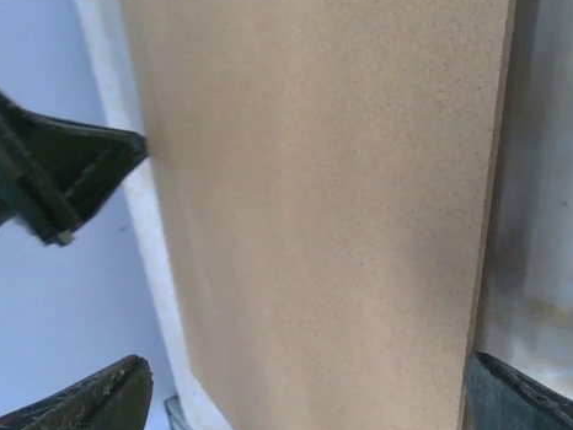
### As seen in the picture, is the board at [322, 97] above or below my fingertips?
above

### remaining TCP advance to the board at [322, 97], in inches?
3.8 in

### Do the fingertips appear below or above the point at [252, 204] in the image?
below

